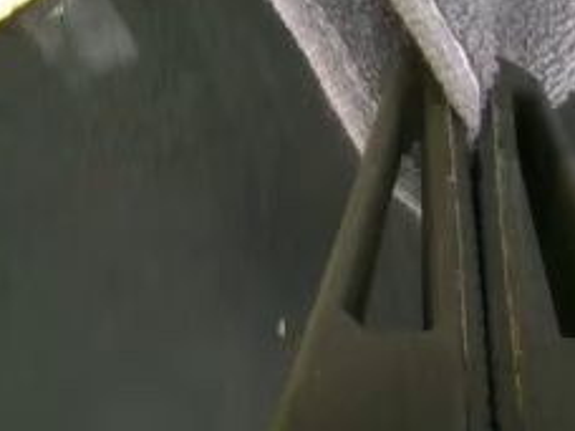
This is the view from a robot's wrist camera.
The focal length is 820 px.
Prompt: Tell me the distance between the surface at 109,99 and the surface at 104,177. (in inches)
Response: 0.7 in.

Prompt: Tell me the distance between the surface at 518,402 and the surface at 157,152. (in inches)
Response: 5.3 in.

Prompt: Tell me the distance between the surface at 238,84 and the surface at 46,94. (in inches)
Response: 1.8 in.

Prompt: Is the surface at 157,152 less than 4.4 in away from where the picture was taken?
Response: No.

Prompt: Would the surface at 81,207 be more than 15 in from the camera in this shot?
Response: No.

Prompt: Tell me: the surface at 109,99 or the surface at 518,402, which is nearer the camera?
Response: The surface at 518,402.

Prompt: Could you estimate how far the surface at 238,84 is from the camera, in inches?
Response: 7.9 in.

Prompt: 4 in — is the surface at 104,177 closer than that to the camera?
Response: No.

